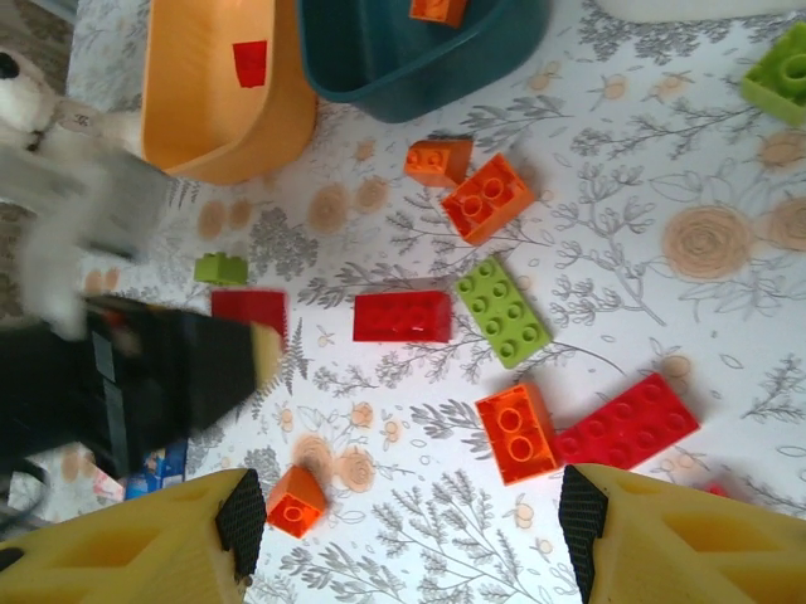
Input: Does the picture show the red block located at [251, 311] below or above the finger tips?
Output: Above.
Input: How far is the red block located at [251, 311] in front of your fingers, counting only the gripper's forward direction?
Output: 16 cm.
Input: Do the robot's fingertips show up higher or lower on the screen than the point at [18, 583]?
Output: Higher.
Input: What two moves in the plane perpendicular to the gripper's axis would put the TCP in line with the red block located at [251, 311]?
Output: 8 cm to the left, 4 cm down.
